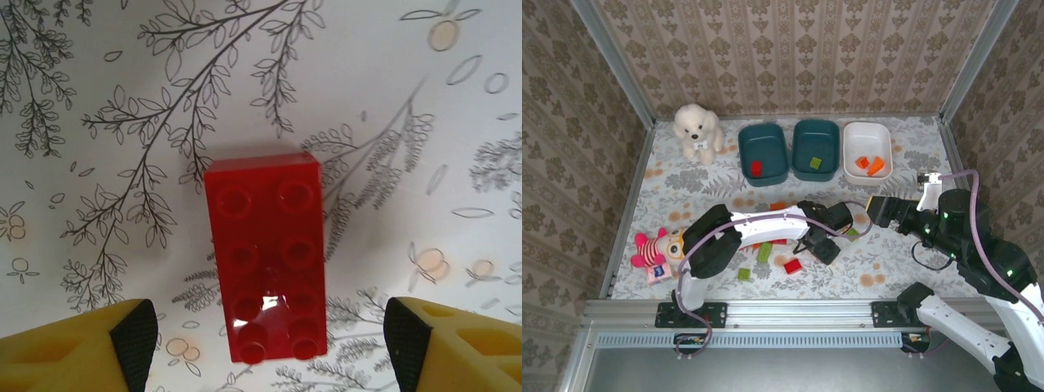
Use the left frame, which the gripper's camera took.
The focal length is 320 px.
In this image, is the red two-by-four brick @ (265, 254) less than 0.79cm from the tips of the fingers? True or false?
False.

